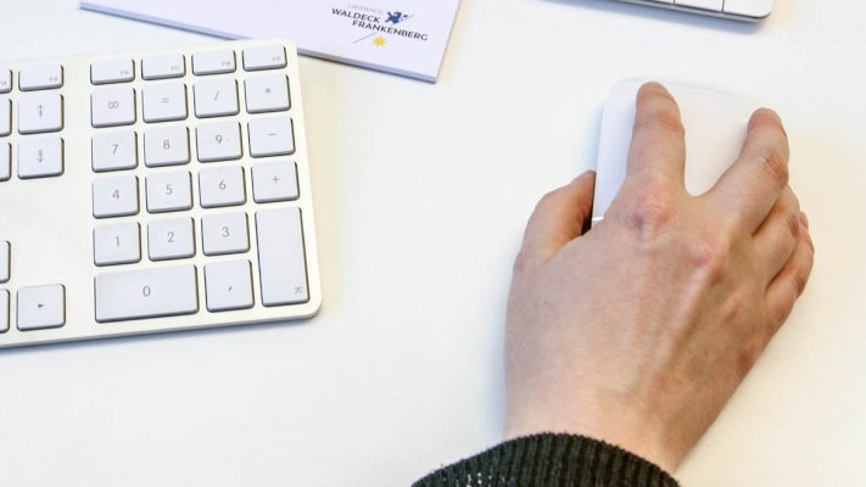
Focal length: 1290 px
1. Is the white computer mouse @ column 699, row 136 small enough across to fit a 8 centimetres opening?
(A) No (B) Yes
(B) Yes
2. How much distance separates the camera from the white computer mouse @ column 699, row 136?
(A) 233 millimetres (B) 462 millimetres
(B) 462 millimetres
